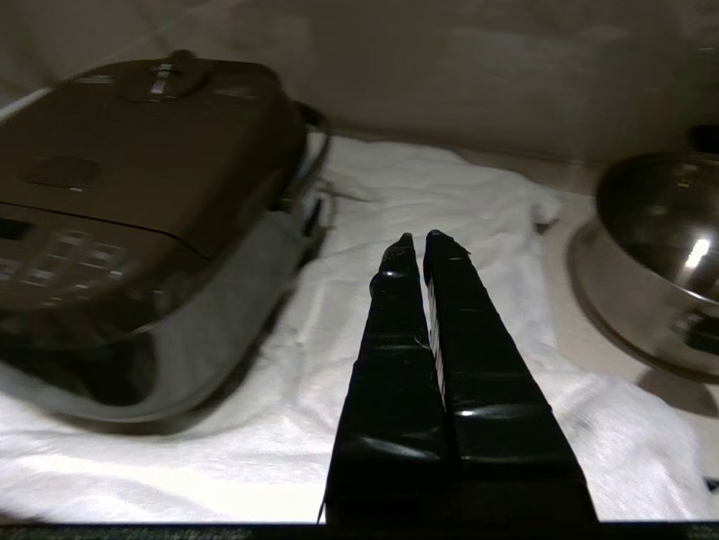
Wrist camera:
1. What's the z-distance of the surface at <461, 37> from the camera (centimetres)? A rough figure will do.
62 centimetres
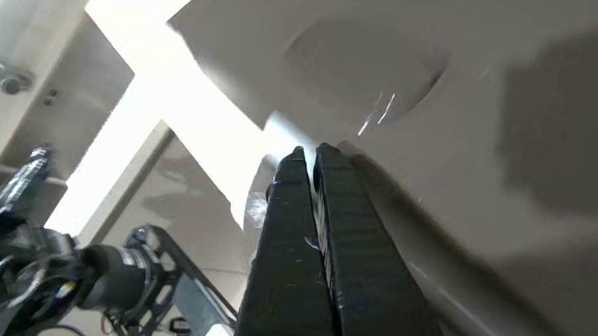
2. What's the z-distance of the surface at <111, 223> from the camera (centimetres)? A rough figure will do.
81 centimetres
